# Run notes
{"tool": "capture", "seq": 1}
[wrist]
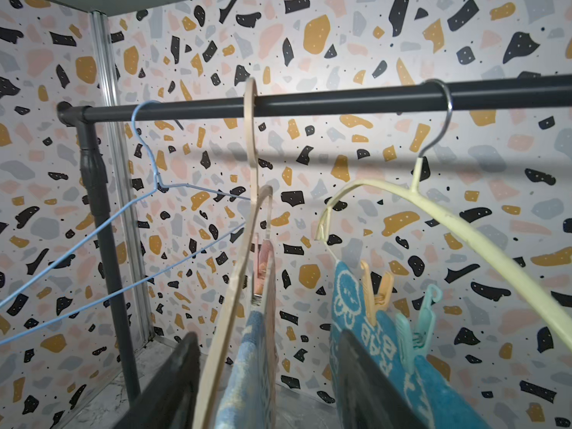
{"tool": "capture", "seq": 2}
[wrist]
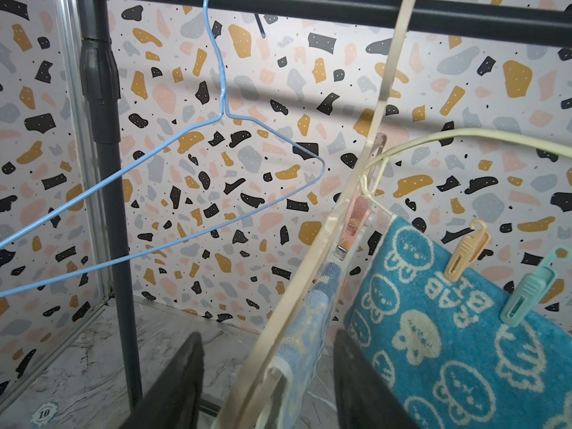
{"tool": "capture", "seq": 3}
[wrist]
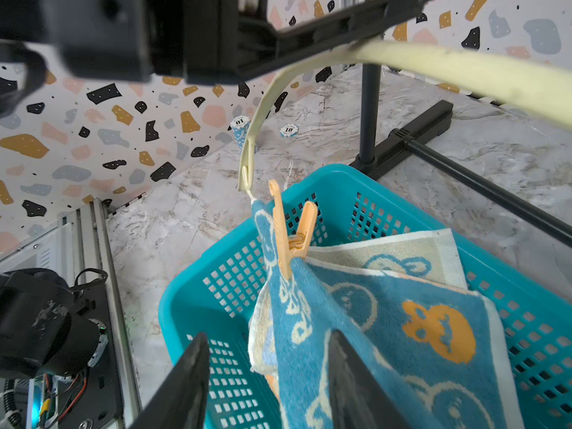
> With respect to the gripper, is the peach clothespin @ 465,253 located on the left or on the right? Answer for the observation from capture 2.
Right
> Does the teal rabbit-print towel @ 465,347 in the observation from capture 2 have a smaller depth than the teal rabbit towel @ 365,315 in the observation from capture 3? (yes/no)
No
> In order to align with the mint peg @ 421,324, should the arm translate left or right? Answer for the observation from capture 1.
Right
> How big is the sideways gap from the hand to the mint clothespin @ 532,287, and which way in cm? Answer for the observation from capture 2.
Right: 21 centimeters
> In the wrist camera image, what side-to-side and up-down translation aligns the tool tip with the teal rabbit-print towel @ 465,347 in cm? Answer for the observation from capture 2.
Right: 19 centimeters and down: 15 centimeters
